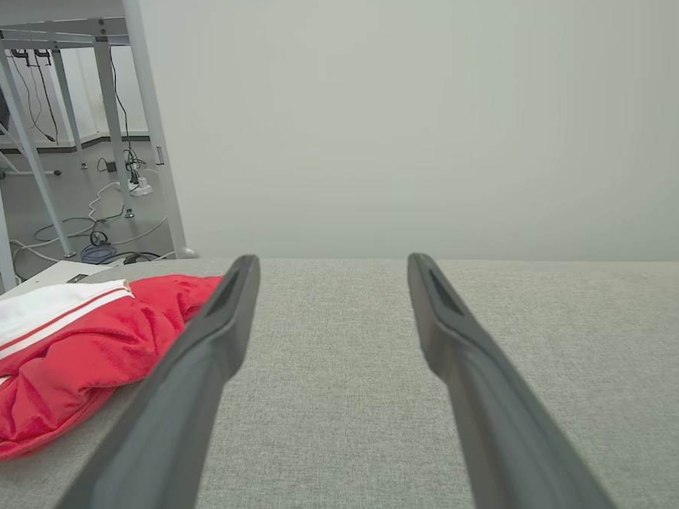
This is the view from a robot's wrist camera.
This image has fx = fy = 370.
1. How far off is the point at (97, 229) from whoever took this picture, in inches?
It's about 56.1 in away.
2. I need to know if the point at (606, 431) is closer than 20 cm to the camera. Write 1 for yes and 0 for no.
0
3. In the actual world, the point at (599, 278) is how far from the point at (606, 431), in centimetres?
I get 24.5 cm.
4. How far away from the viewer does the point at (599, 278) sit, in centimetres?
Close to 44.6 cm.
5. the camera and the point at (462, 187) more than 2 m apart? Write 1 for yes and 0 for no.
0
